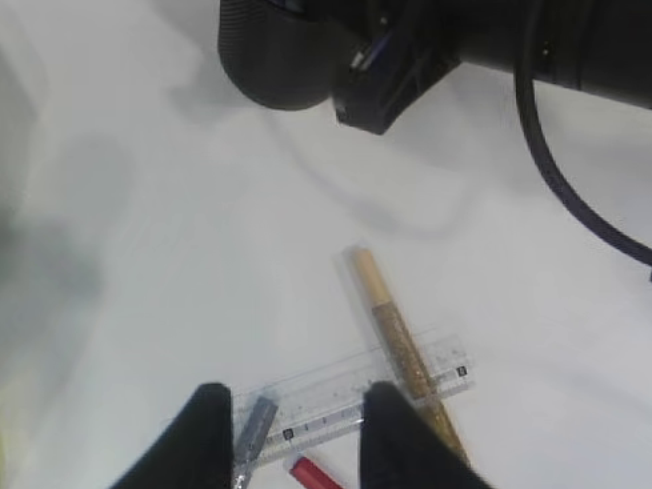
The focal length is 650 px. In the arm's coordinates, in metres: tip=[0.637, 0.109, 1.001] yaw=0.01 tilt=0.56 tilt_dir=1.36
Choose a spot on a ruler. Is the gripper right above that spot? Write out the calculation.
Ruler: pixel (319, 403)
Spot straight below the gripper: (231, 391)
Gap right in the image ~ 0.047 m
Gap up in the image ~ -0.006 m
Image right, in the arm's axes = (cos(yaw), sin(yaw)) = (cos(0.01), sin(0.01)) = (1.000, 0.010)
Image up, in the arm's axes = (-sin(yaw), cos(yaw)) = (-0.010, 1.000)
Move = gap right * image right + gap up * image up = 0.047 * (1.000, 0.010) + (-0.006) * (-0.010, 1.000) = (0.047, -0.006) m
Goal = tip + move = (0.637, 0.109) + (0.047, -0.006) = (0.684, 0.103) m
Distance to move = sqrt(0.047**2 + (-0.006)**2) = 0.047 m
Lined up (within 0.02 m)? 0.047 >= 0.02, so no
